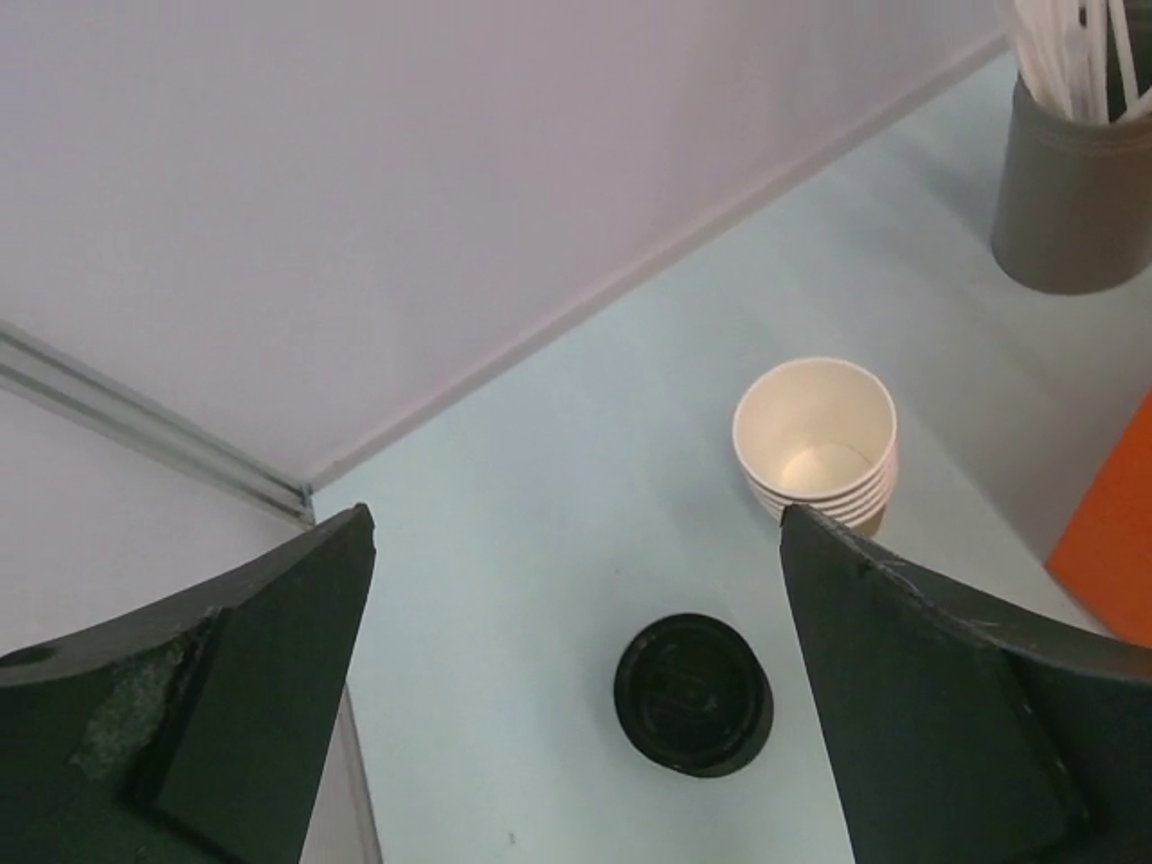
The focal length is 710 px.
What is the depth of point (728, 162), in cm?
64.7
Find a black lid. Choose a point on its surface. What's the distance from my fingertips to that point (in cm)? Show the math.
Where the fingertips would meet: pixel (573, 521), depth ≈ 14.9 cm
Black lid: pixel (693, 693), depth ≈ 42.4 cm
Forward = object depth − fingertip depth = 42.4 − 14.9 = 27.5 cm
Right of the fingertips ≈ 6.9 cm
Down from the fingertips ≈ 13.7 cm
Distance = √(forward² + right² + down²) = √(27.5² + 6.9² + 13.7²) = 31.5 cm
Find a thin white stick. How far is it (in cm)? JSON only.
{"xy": [1125, 49], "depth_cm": 42.7}
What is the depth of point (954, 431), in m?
0.50
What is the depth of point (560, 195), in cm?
60.4
